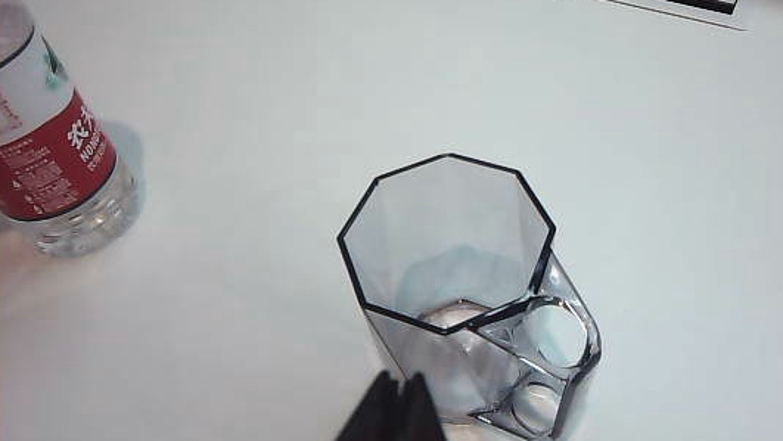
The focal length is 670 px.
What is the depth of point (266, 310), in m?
0.348
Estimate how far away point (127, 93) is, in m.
0.472
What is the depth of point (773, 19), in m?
0.491
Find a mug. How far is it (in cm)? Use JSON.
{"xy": [460, 283], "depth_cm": 33.1}
